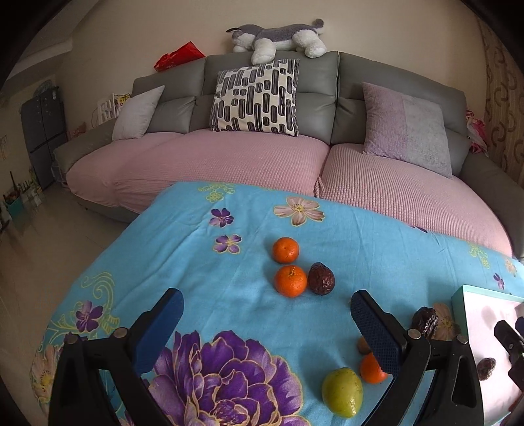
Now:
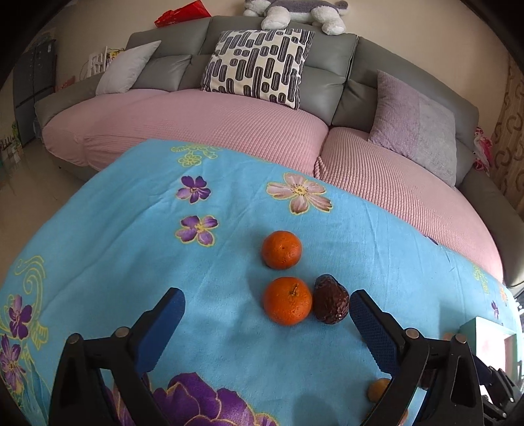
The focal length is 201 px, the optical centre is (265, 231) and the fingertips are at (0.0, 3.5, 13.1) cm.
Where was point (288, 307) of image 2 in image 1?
[289, 282]
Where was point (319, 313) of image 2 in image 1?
[313, 287]
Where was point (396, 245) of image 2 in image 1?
[381, 238]
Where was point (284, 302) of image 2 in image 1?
[286, 280]
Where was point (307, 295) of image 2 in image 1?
[301, 274]
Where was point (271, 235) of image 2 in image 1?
[277, 241]
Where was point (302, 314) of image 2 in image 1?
[299, 286]
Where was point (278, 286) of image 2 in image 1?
[282, 271]
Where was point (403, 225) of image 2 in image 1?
[389, 221]
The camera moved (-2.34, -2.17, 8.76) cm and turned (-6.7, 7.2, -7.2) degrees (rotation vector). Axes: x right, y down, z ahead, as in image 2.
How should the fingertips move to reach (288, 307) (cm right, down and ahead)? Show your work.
Same point in image 1: (289, 282)
Lens distortion: small
With the camera's turn undone = (289, 282) rotated by (6.7, -7.2, 7.2) degrees = (258, 258)
Shift in y = 258 − 307 = -49 px
Pixels from centre = 258 − 231 = 27 px
Depth = (focal length × move down − pixels from centre × move ahead) / shift = (201 × (-2.17) − 27 × 8.76) / (-49) = (-436.17 − 236.52) / (-49) = -672.69 / (-49) = 13.7 cm
Right of the camera ≈ 1.7 cm
Down from the camera ≈ 5.4 cm
From the fingertips = (right, down, depth) − fingertips = (1.7, 5.4, 13.7) − (0.0, 3.5, 13.1) = (1.7, 1.9, 0.6) cm
If I closed now, would that point be between the fingertips? no
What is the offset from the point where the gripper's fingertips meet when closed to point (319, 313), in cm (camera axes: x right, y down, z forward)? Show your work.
Same point in image 1: (313, 287)
Lens distortion: small
With the camera's turn undone = (313, 287) rotated by (6.7, -7.2, 7.2) degrees = (281, 265)
Shift in y = 265 − 313 = -48 px
Pixels from centre = 265 − 231 = 34 px
Depth = (focal length × move down − pixels from centre × move ahead) / shift = (201 × (-2.17) − 34 × 8.76) / (-48) = (-436.17 − 297.84) / (-48) = -734.01 / (-48) = 15.3 cm
Right of the camera ≈ 4.5 cm
Down from the camera ≈ 6.8 cm
From the fingertips = (right, down, depth) − fingertips = (4.5, 6.8, 15.3) − (0.0, 3.5, 13.1) = (4.5, 3.3, 2.2) cm
If I closed now, would that point be between the fingertips? no
